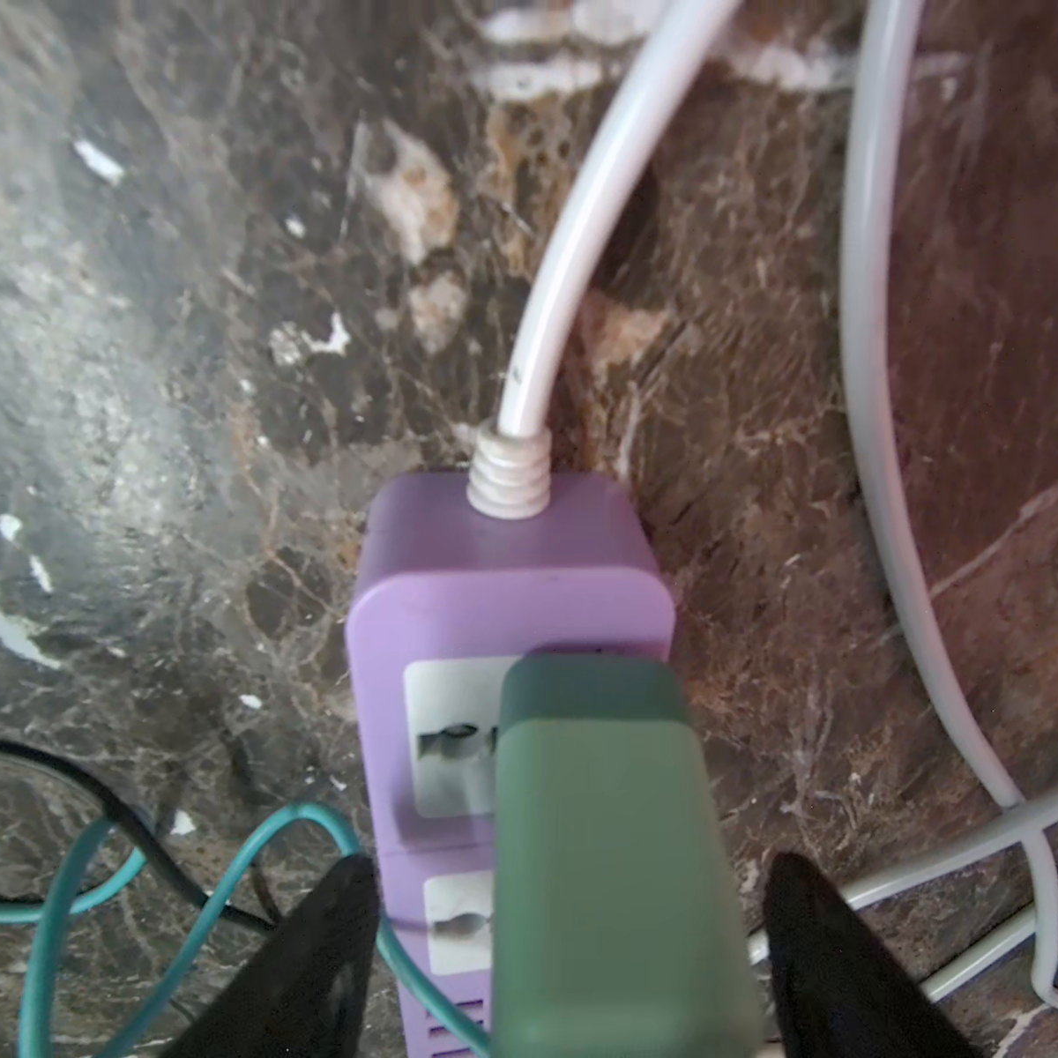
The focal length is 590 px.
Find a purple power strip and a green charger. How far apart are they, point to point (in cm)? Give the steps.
Purple power strip: pixel (477, 589), depth ~ 8.3 cm
Green charger: pixel (617, 927), depth ~ 5.7 cm
Offset across the image ~ 3.3 cm
Depth offset = 8.3 - 5.7 = 2.6 cm
Total distance = sqrt(offset across the image**2 + depth offset**2) = sqrt(3.3**2 + 2.6**2) = 4.2 cm
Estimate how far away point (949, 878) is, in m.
0.21
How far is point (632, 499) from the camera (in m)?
0.12
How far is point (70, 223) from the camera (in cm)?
8.1
